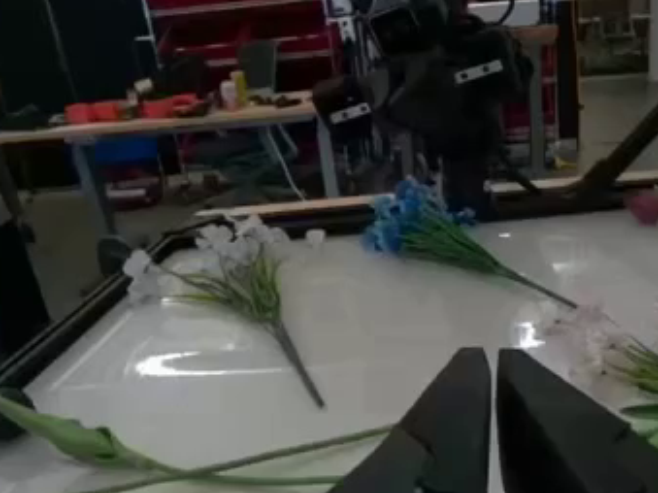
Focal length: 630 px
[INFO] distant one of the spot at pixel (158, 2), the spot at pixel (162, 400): The spot at pixel (158, 2)
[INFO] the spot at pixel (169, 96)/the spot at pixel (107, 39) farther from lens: The spot at pixel (107, 39)
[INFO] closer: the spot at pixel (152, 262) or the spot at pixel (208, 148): The spot at pixel (152, 262)
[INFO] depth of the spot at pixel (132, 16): 4.22m
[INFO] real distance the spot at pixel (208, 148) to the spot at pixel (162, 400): 3.79m
